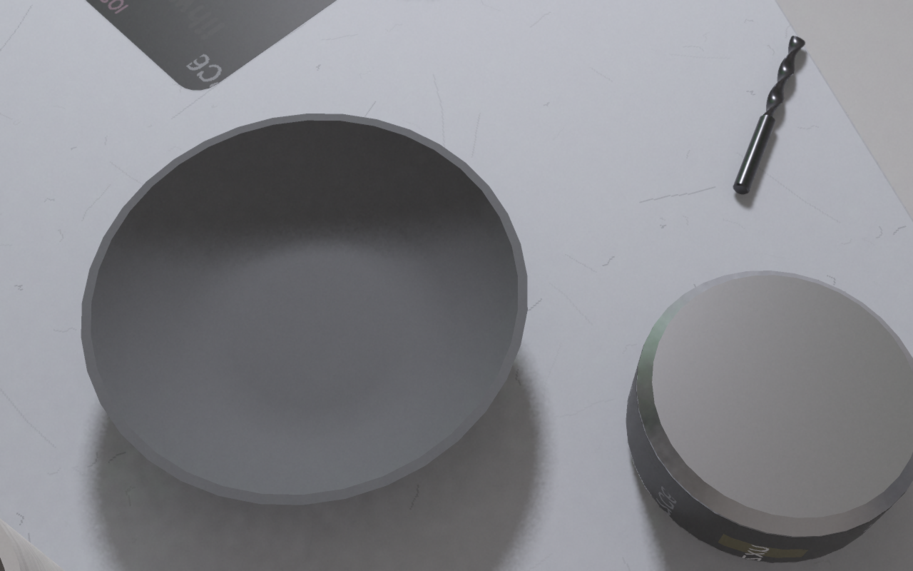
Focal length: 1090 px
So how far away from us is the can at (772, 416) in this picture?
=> Close to 313 millimetres.
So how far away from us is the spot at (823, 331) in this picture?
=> Close to 326 millimetres.
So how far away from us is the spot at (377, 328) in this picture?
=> Close to 364 millimetres.
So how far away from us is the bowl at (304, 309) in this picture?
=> Close to 368 millimetres.
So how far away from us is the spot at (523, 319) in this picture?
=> Close to 334 millimetres.
